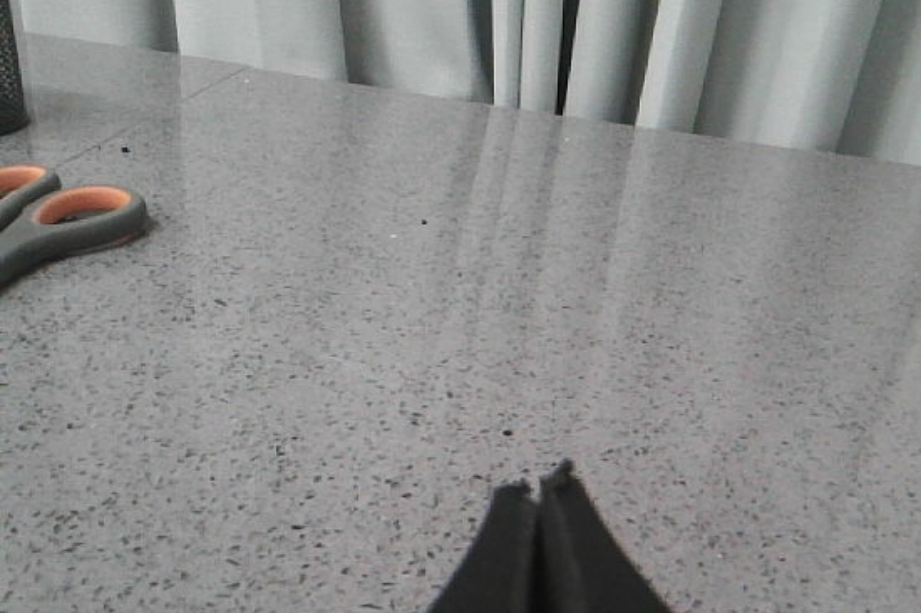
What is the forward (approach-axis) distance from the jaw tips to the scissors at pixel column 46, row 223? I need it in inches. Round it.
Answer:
Roughly 9 inches.
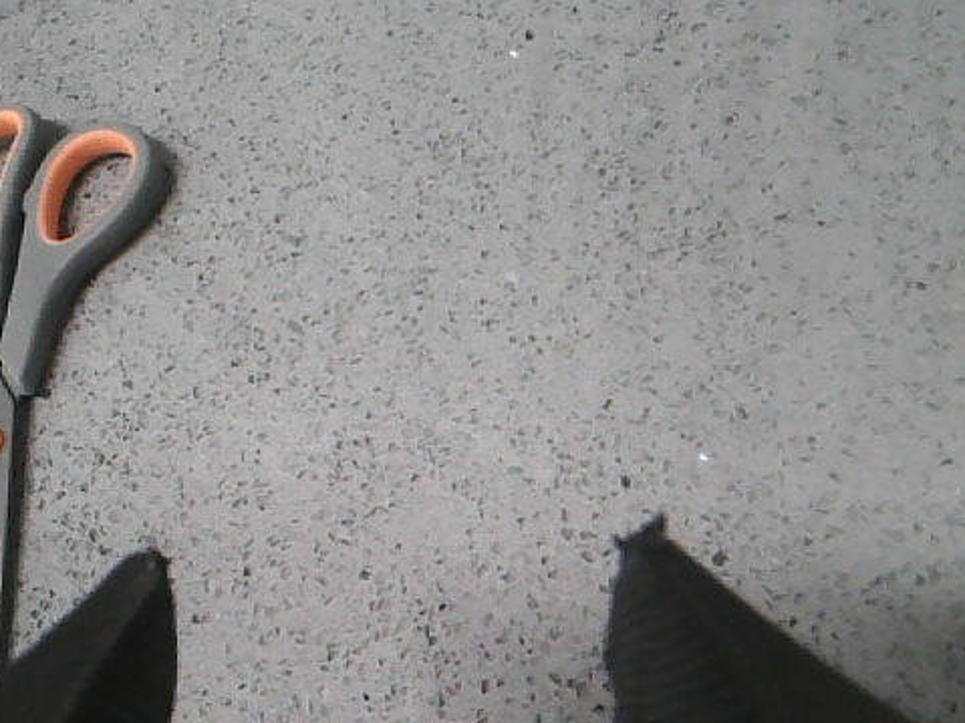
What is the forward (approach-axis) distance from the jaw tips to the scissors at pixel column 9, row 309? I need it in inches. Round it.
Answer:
Roughly 7 inches.
